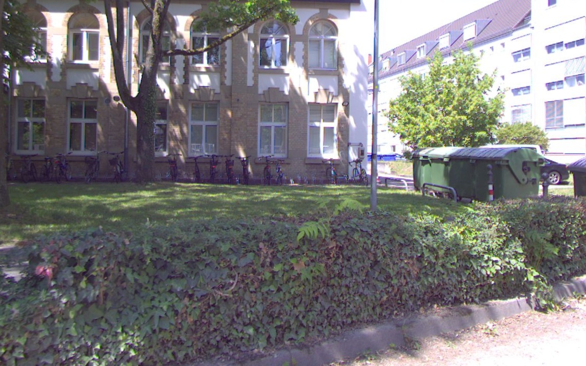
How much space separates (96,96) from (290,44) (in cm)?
830

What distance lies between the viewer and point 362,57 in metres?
21.3

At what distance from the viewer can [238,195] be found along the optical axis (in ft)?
38.3

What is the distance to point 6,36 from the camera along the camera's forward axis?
12595 millimetres

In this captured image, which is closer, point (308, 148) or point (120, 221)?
point (120, 221)

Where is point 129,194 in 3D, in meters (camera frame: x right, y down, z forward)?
(-3.76, 0.25, 11.34)

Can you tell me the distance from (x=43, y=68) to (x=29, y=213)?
46.5ft

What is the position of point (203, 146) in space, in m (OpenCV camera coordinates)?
(-3.85, -1.49, 21.15)

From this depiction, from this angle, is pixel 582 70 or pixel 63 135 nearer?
pixel 63 135

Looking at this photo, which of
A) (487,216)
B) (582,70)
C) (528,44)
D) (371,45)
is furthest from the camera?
(528,44)

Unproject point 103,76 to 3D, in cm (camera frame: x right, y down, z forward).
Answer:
(-776, -419, 1987)

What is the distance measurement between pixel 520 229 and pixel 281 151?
1668 cm

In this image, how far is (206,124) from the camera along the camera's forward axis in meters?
21.3

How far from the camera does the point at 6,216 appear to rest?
24.1ft

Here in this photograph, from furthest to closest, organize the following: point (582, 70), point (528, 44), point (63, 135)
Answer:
point (528, 44)
point (582, 70)
point (63, 135)

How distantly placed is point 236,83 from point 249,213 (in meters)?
12.7

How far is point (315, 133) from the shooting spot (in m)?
22.0

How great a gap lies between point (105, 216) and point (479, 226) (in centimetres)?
601

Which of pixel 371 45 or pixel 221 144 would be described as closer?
pixel 371 45

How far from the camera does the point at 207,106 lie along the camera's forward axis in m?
21.3

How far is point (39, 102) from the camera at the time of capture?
24182 millimetres

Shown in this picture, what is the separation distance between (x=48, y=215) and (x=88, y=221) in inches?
37.2

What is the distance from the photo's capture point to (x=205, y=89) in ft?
67.0
